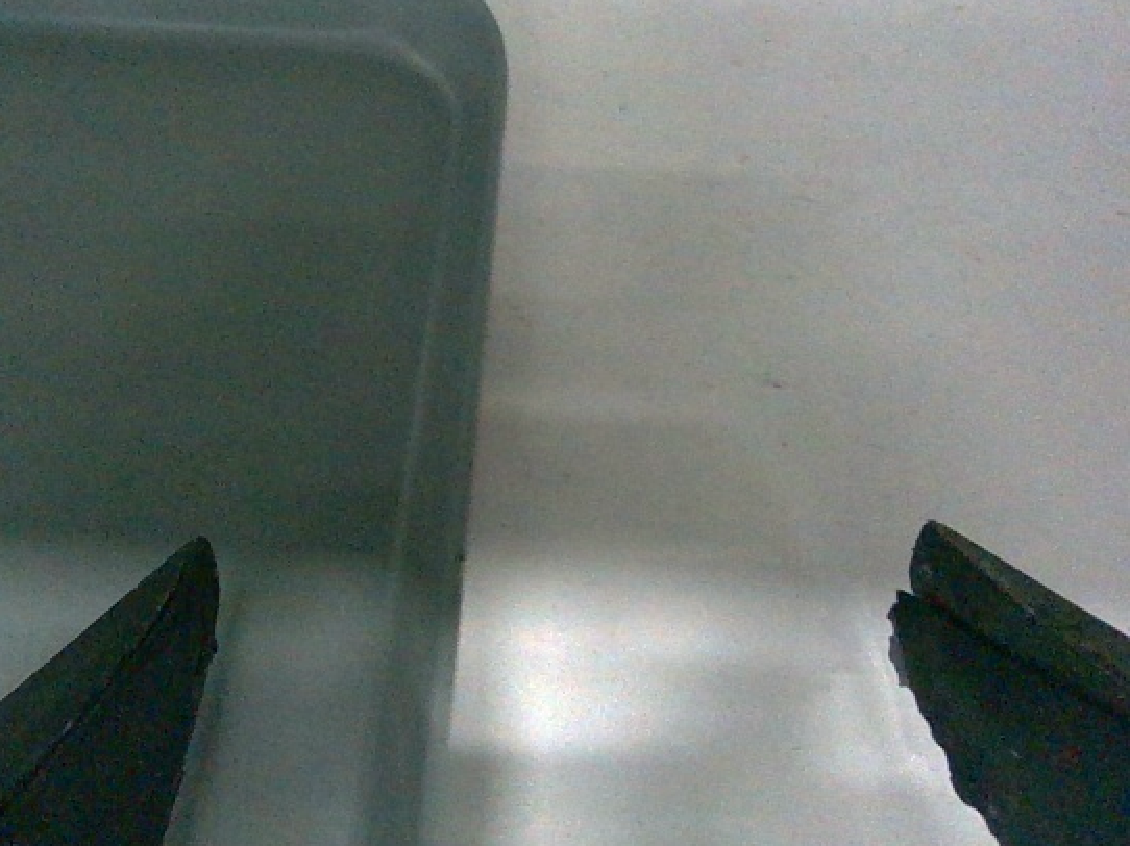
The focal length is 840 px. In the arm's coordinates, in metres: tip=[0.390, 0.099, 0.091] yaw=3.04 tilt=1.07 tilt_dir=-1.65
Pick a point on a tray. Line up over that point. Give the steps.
Tray: at (144, 213)
Where the gripper would land: (549, 584)
Offset right in the picture ~ -0.068 m
Offset up in the picture ~ 0.064 m
Picture right, in the arm's axes = (cos(yaw), sin(yaw)) = (cos(3.04), sin(3.04)) = (-0.995, 0.101)
Picture up, in the arm's axes = (-sin(yaw), cos(yaw)) = (-0.101, -0.995)
Move = offset right * picture right + offset up * picture up = -0.068 * (-0.995, 0.101) + 0.064 * (-0.101, -0.995) = (0.061, -0.071) m
New position = tip + move = (0.390, 0.099) + (0.061, -0.071) = (0.451, 0.028) m
Distance to move = sqrt(0.061**2 + (-0.071)**2) = 0.094 m
Already lined up (within 0.02 m)? 0.094 >= 0.02, so no
